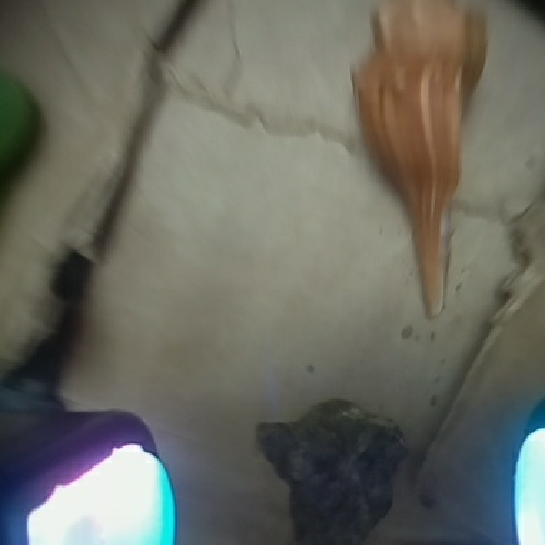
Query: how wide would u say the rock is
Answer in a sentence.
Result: A grasp on the rock requires a jaw opening of about 2.8 cm.
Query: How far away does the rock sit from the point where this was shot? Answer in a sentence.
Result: The rock sits 10.1 cm from the camera.
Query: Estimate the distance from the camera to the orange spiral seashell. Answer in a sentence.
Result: The range from the camera to the orange spiral seashell is 9.1 cm.
